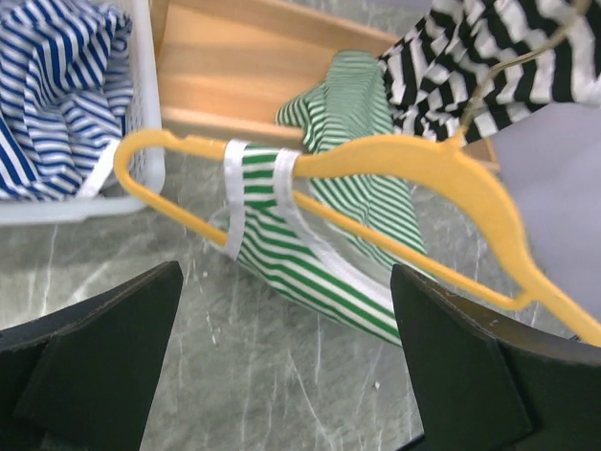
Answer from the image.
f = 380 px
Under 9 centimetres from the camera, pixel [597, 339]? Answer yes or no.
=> no
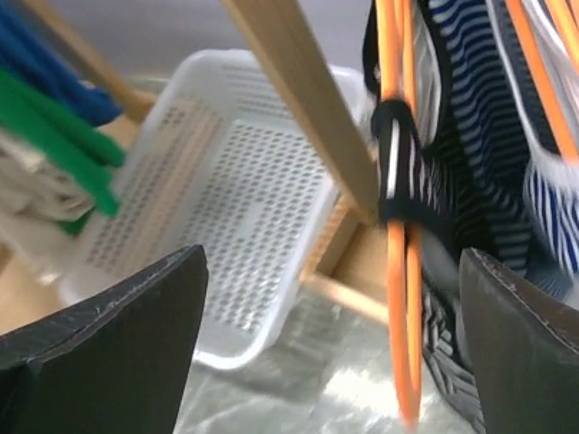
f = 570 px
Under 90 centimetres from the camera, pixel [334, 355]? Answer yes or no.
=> yes
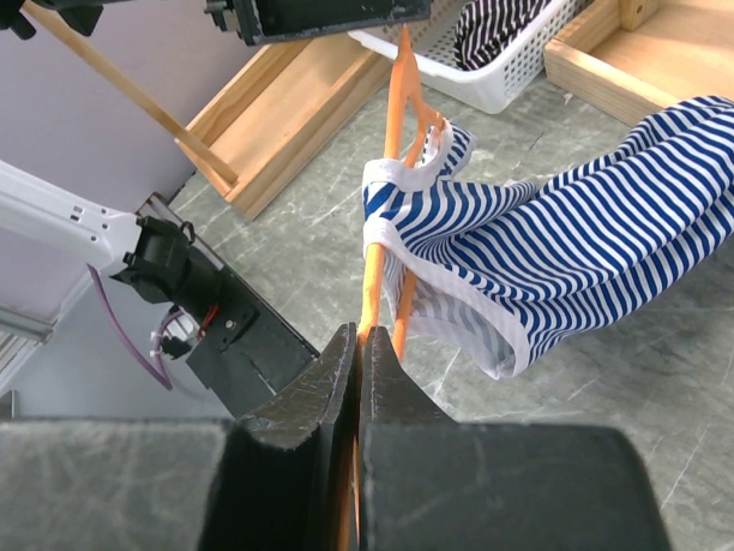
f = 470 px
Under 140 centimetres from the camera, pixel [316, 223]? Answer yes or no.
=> yes
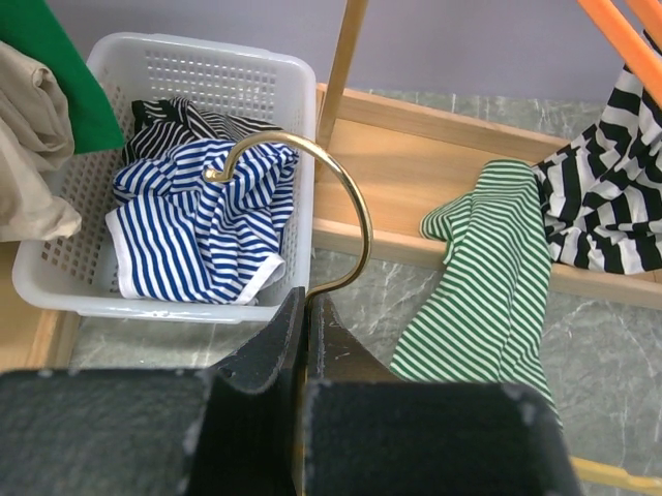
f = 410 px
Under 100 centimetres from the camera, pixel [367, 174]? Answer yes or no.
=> yes
